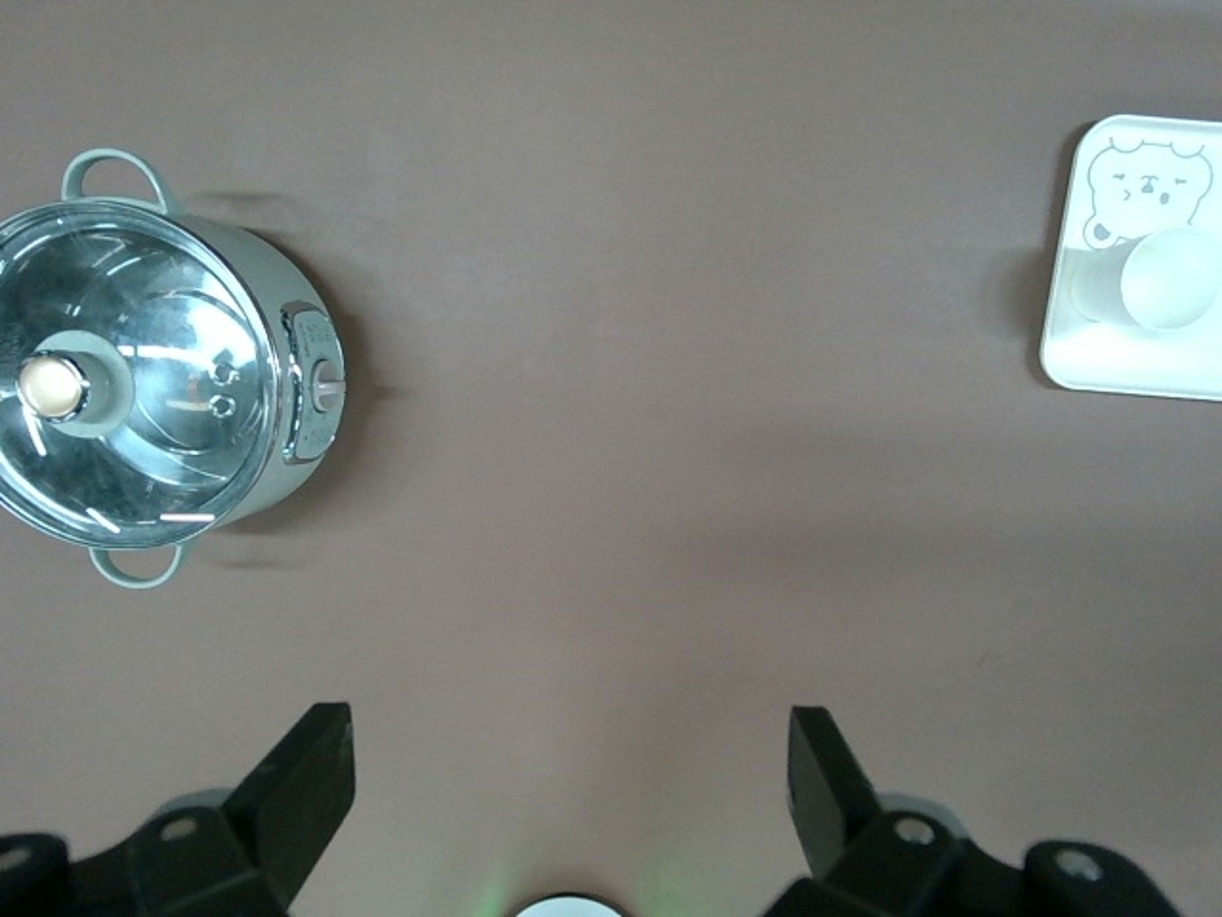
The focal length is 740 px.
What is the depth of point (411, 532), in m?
0.665
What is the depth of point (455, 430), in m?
0.649
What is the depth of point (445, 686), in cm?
69.0
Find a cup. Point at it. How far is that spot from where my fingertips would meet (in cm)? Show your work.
Where the fingertips would meet: pixel (570, 746), depth: about 16.4 cm
Cup: pixel (1156, 281), depth: about 57.0 cm
Ahead = object depth - fingertip depth = 57.0 - 16.4 = 40.6 cm
Right of the fingertips: about 42.9 cm
Down from the fingertips: about -20.6 cm
Distance = sqrt(ahead^2 + right^2 + down^2) = sqrt(40.6^2 + 42.9^2 + (-20.6)^2) = 62.6 cm
